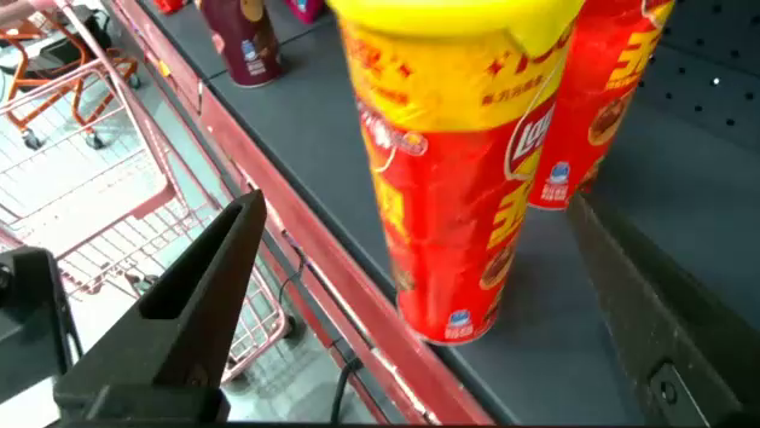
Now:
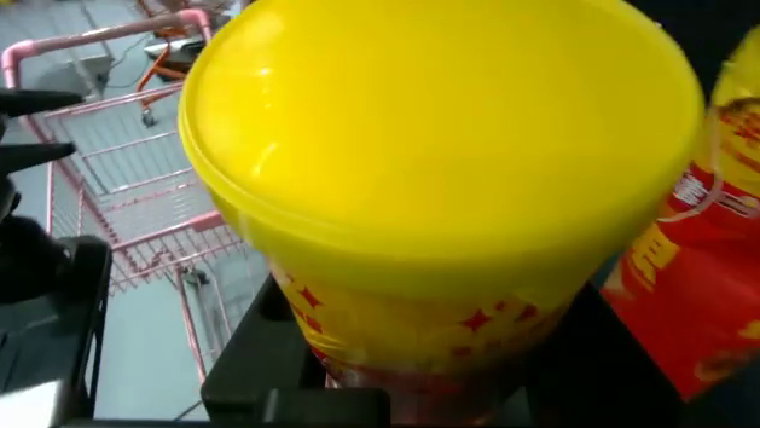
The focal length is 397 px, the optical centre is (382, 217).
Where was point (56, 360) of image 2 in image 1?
[37, 364]
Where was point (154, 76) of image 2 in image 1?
[19, 91]
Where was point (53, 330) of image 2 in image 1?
[21, 339]
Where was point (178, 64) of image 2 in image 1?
[43, 72]
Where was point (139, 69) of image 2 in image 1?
[0, 88]
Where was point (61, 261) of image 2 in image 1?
[2, 276]
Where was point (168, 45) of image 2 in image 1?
[23, 52]
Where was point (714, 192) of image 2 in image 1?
out of view
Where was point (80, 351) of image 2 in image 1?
[59, 348]
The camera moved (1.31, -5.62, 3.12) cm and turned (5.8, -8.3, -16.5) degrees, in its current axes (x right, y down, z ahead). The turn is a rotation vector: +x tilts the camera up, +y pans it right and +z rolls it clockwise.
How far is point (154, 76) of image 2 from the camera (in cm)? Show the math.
In image 1: (19, 91)
Lens distortion: small
Corrected for the turn = (19, 91) rotated by (-5.8, 8.3, 16.5) degrees = (159, 67)
Shift in y = 67 - 76 = -9 px, too small to triangulate
Estimated depth ~ 224.2 cm
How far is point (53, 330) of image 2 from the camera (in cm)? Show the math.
In image 1: (21, 339)
Lens distortion: small
Corrected for the turn = (21, 339) rotated by (-5.8, 8.3, 16.5) degrees = (85, 276)
Shift in y = 276 - 330 = -54 px
Pixels from centre = 276 - 217 = 59 px
Depth = (focal length * move down - pixels from centre * move ahead) / shift = (397 * (-5.62) - 59 * 3.12) / (-54) = (-2231.14 - 184.08) / (-54) = -2415.22 / (-54) = 44.7 cm
